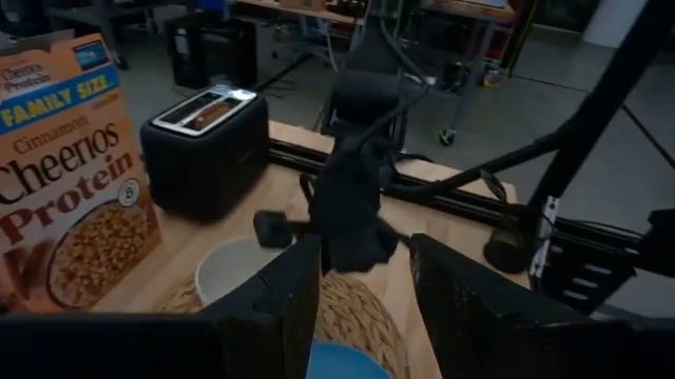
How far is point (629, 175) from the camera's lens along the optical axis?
2849mm

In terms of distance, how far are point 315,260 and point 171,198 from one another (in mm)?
588

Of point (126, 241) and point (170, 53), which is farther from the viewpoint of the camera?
point (170, 53)

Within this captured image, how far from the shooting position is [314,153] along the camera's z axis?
0.843 m

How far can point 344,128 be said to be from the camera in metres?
0.339

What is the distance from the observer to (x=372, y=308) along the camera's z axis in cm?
52.4

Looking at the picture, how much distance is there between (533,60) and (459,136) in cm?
298.6

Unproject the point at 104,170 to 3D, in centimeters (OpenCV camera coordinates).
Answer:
(-29.8, -2.9, 43.0)

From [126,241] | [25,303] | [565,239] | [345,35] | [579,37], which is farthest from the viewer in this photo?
[579,37]

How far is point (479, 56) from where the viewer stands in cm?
238.1

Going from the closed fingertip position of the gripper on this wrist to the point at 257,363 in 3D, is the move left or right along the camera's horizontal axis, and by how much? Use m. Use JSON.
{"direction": "left", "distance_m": 0.022}

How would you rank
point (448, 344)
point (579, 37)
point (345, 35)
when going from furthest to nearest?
point (579, 37), point (345, 35), point (448, 344)

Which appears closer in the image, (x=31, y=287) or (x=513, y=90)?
(x=31, y=287)

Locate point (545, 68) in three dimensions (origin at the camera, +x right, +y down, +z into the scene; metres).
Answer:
(2.809, -1.688, 4.609)

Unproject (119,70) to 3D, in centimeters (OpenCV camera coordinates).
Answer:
(-209.2, -116.8, 321.4)

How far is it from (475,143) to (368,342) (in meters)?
2.687

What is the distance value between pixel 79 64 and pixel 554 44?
6.591 m

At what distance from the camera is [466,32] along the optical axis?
312.0 centimetres

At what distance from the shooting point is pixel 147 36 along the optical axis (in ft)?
13.211

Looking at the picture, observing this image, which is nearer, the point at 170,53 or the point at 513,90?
the point at 170,53

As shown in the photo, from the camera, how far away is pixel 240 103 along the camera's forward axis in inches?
25.34

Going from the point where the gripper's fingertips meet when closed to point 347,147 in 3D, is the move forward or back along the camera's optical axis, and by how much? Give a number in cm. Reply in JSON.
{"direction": "forward", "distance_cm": 18.9}

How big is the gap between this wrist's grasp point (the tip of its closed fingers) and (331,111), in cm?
26.6

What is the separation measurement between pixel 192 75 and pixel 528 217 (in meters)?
3.118

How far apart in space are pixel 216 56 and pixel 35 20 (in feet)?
6.005

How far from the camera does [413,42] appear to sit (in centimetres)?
333.9

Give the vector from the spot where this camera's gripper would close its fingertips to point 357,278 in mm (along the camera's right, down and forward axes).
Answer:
(19, 125, 463)
